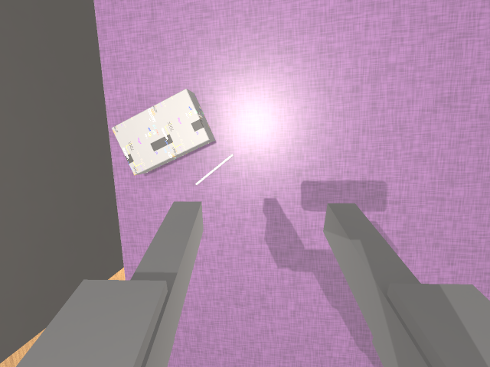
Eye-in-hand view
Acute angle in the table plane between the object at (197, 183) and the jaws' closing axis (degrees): 39°
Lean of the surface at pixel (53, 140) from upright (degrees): 0°
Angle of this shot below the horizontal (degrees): 78°
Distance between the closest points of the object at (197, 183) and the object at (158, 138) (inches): 1.2 inches
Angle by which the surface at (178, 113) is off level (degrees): 0°
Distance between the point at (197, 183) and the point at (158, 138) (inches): 3.4 inches
